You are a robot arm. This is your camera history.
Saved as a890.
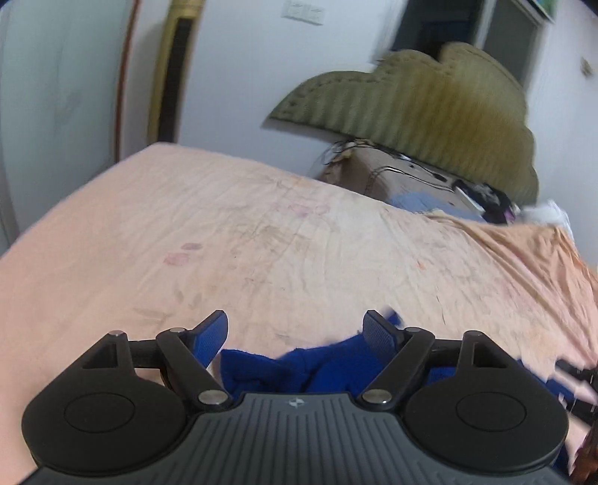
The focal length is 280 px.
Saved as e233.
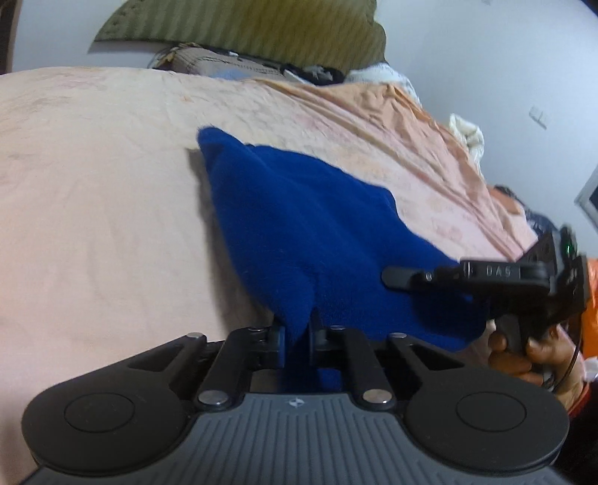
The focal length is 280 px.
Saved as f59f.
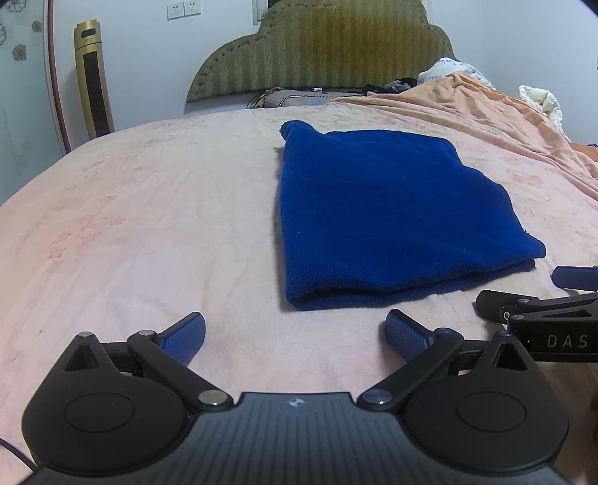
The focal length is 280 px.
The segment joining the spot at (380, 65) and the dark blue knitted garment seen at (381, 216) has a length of 169.3 cm.
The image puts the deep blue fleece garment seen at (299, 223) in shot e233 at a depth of 19.2 cm.
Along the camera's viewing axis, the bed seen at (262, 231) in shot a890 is 38.0 cm out.
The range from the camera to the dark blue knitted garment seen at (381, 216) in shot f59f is 18.9 cm.
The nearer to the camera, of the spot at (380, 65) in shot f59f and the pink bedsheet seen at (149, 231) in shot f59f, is the pink bedsheet seen at (149, 231) in shot f59f.
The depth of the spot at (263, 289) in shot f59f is 16.6 cm.
